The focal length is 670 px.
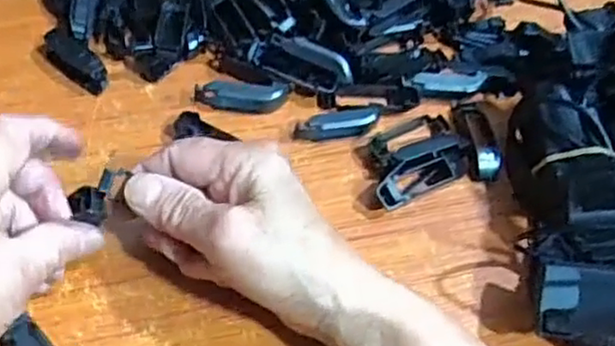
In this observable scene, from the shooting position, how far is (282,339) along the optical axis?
13.28 inches

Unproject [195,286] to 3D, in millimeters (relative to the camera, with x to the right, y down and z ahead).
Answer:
(-59, 60, 344)

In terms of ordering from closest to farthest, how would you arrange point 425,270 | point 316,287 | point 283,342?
point 316,287, point 283,342, point 425,270

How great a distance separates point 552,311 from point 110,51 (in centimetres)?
29.2

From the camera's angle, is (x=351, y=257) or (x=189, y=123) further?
(x=189, y=123)

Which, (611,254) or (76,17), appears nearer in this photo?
(611,254)

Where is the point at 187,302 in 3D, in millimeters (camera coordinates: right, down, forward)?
(-62, 67, 338)

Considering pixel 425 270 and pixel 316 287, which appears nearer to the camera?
pixel 316 287

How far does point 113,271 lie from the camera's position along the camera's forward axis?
1.117 ft

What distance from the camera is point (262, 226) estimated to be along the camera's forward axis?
285 mm

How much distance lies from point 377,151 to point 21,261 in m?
0.217

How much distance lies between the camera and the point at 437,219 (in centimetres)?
39.5

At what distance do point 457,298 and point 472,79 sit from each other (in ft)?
0.477

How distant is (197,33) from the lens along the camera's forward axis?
1.369ft

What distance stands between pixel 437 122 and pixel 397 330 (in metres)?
0.175

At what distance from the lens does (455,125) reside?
1.409ft

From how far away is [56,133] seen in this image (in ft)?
0.984

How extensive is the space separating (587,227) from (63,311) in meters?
0.266

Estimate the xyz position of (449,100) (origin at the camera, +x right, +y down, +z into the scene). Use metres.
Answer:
(0.086, -0.044, 0.437)

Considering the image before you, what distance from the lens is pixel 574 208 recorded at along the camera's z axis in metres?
0.358

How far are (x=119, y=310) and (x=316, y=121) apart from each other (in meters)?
0.159

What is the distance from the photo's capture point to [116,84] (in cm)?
40.7

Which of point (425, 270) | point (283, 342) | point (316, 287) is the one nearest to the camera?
point (316, 287)
